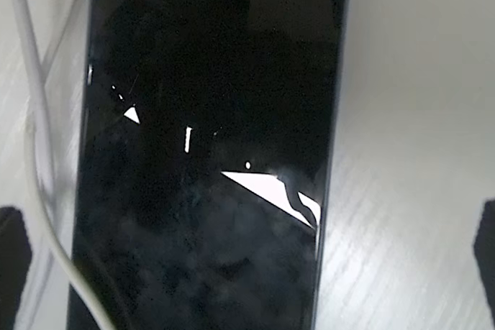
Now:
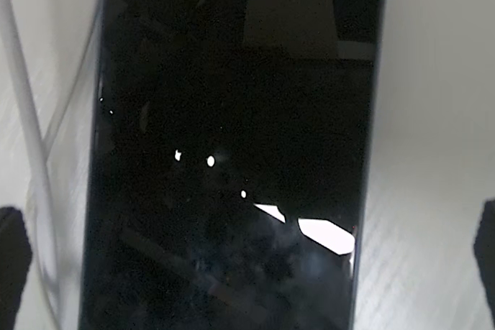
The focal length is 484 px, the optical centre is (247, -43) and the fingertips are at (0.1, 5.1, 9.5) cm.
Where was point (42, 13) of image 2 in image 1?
out of view
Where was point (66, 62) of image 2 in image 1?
out of view
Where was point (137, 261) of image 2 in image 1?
[127, 175]
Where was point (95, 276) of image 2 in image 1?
[88, 192]
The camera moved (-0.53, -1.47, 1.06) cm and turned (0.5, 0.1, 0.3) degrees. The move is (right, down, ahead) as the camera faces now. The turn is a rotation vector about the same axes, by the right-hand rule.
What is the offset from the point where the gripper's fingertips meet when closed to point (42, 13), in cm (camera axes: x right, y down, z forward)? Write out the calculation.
Same point in image 1: out of view, so can't triangulate
Depth ≈ 13.4 cm
Right of the camera = (x - centre x) * depth / focal length = (42 - 247) * 13.4 / 484 = -5.7 cm
Down from the camera = (y - centre y) * depth / focal length = (13 - (-43)) * 13.4 / 484 = 1.6 cm
From the fingertips = (right, down, depth) - fingertips = (-5.7, 1.6, 13.4) - (0.1, 5.1, 9.5) = (-5.8, -3.5, 3.9) cm
Between the fingers? no
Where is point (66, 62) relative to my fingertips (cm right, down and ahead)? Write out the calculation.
Same point in image 1: out of view, so can't triangulate
Depth ≈ 13.4 cm
Right of the camera ≈ -5.0 cm
Down from the camera ≈ 2.7 cm
From the fingertips = (right, down, depth) - fingertips = (-5.0, 2.7, 13.4) - (0.1, 5.1, 9.5) = (-5.1, -2.4, 3.9) cm
Between the fingers? no
